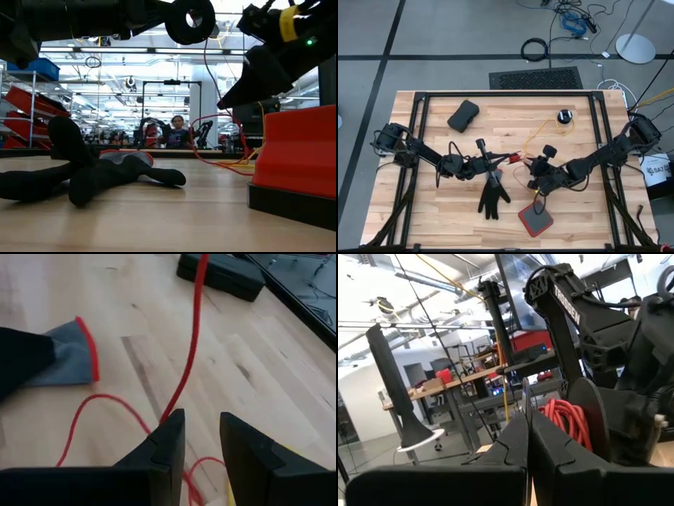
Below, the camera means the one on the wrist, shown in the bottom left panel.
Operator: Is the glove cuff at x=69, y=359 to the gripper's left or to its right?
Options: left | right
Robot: left
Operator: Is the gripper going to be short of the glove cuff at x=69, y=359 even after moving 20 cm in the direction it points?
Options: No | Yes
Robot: No
